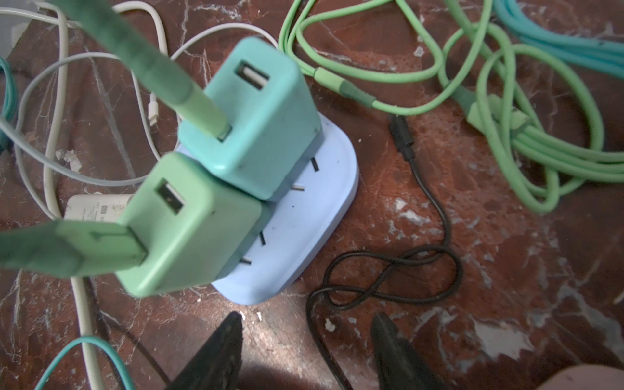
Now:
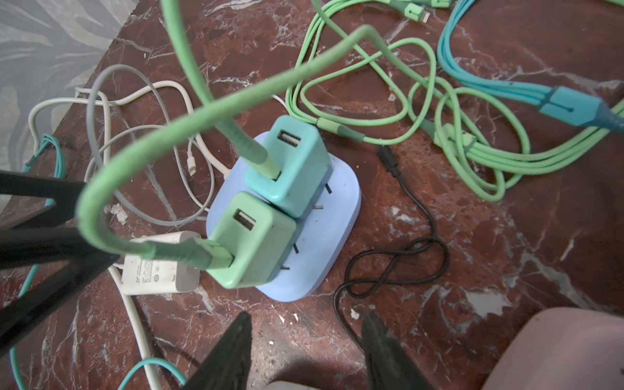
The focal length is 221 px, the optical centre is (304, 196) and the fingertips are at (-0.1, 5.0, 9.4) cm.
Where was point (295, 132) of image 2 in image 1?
[263, 67]
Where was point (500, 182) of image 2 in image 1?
[553, 185]
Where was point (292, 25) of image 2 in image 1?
out of view
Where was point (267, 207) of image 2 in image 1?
[207, 181]
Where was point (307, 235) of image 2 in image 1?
[279, 223]
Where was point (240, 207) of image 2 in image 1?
[166, 176]
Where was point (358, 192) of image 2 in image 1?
[355, 174]
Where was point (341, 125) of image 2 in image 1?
[345, 81]
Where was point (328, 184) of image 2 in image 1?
[315, 159]
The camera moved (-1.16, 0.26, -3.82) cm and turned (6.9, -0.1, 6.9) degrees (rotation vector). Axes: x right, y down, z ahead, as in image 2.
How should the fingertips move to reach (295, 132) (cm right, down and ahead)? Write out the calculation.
In image 1: (263, 67)
Lens distortion: small
With the camera's turn undone = (263, 67) rotated by (-6.9, 0.1, -6.9) degrees = (253, 106)
Shift in x = 253 - 295 = -42 px
Pixels from centre = 253 - 304 = -51 px
Depth = (focal length * move right - pixels from centre * move ahead) / shift = (221 * (-1.16) - (-51) * (-3.82)) / (-42) = (-256.36 - 194.82) / (-42) = -451.18 / (-42) = 10.7 cm
Right of the camera ≈ -0.4 cm
Down from the camera ≈ -2.9 cm
Offset = (right, down, depth) - fingertips = (-0.4, -2.9, 10.7) - (-0.1, 5.0, 9.4) = (-0.3, -7.9, 1.3) cm
Between the fingers? no
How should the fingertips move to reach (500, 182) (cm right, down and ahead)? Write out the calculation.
In image 1: (553, 185)
Lens distortion: small
With the camera's turn undone = (553, 185) rotated by (-6.9, 0.1, -6.9) degrees = (551, 182)
Shift in x = 551 - 500 = 51 px
Pixels from centre = 551 - 304 = 247 px
Depth = (focal length * move right - pixels from centre * move ahead) / shift = (221 * (-1.16) - 247 * (-3.82)) / 51 = (-256.36 - (-943.54)) / 51 = 687.18 / 51 = 13.5 cm
Right of the camera = (x - centre x) * depth / focal length = (500 - 304) * 13.5 / 221 = 12.0 cm
Down from the camera = (y - centre y) * depth / focal length = (182 - 196) * 13.5 / 221 = -0.9 cm
Offset = (right, down, depth) - fingertips = (12.0, -0.9, 13.5) - (-0.1, 5.0, 9.4) = (12.1, -5.9, 4.1) cm
Between the fingers? no
